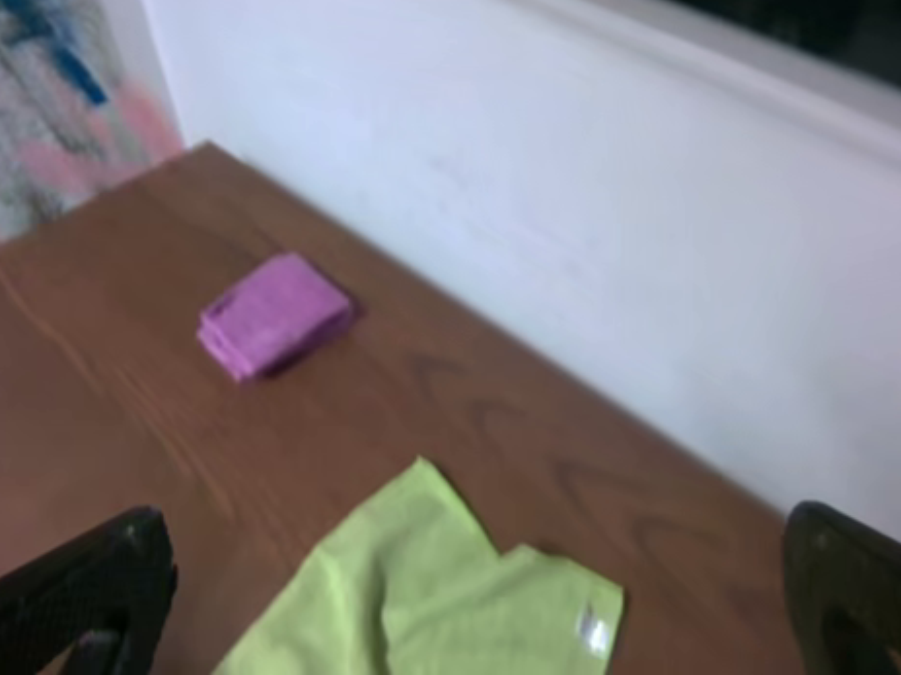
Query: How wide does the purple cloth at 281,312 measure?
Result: 14.5 cm
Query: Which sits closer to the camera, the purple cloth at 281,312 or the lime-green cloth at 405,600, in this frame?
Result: the lime-green cloth
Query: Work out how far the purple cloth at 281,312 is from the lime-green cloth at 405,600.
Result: 33.7 cm
